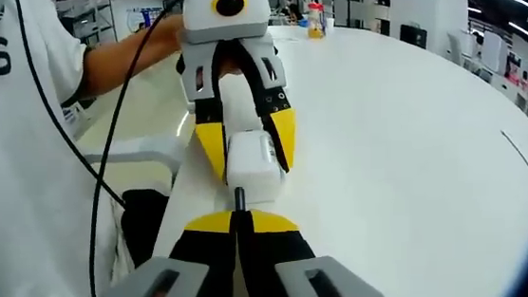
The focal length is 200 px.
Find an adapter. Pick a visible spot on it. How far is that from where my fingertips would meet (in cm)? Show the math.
Where the fingertips would meet: pixel (257, 206), depth ≈ 12.8 cm
Adapter: pixel (254, 163), depth ≈ 13.3 cm
Ahead = object depth - fingertip depth = 13.3 - 12.8 = 0.5 cm
Right of the fingertips ≈ -0.3 cm
Down from the fingertips ≈ -2.9 cm
Distance = √(ahead² + right² + down²) = √(0.5² + (-0.3)² + (-2.9)²) = 3.0 cm
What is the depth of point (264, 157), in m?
0.136
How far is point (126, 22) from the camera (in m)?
4.516
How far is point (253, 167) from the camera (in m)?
0.130
